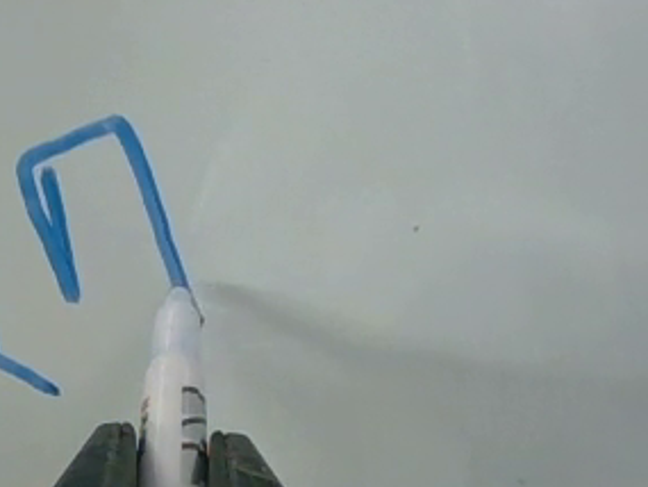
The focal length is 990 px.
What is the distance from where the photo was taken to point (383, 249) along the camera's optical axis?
7.70 inches

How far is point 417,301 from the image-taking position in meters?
0.200

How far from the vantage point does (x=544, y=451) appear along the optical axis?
0.215 meters

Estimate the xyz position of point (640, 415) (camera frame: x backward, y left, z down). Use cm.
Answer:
(-21.2, -6.4, 3.6)

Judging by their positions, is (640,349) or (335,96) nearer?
(335,96)

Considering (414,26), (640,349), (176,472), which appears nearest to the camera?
(176,472)

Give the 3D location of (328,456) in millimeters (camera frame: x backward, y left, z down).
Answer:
(-216, -1, 47)

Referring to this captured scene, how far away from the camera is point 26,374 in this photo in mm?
208

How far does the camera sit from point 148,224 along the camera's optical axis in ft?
0.633

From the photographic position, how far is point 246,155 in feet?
0.615

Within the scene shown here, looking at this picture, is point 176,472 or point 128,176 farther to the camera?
point 128,176

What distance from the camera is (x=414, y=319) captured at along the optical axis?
0.202 m

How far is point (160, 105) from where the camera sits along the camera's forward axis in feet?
0.600

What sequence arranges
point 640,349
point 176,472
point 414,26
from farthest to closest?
point 640,349
point 414,26
point 176,472

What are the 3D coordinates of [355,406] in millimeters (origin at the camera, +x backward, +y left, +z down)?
(-211, -6, 35)

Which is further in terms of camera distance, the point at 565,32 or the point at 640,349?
the point at 640,349

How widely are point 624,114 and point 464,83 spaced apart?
0.029 m

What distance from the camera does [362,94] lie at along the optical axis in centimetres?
18.3

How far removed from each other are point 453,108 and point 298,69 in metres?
0.029

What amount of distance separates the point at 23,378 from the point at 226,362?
0.045 metres

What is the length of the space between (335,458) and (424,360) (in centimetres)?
3.1

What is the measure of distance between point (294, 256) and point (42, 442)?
2.91 inches
